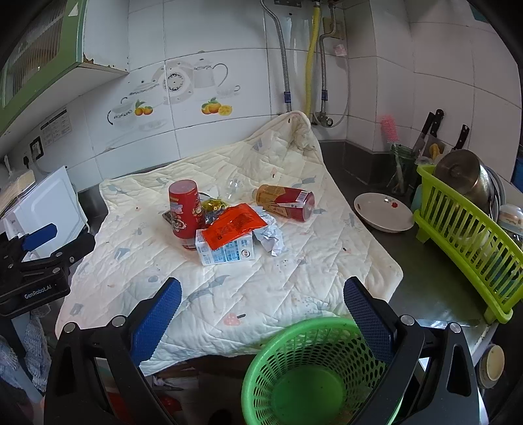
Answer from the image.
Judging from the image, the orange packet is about 4.3 in long.
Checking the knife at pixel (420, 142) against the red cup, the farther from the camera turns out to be the knife.
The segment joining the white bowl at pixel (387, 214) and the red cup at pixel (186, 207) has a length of 20.4 in.
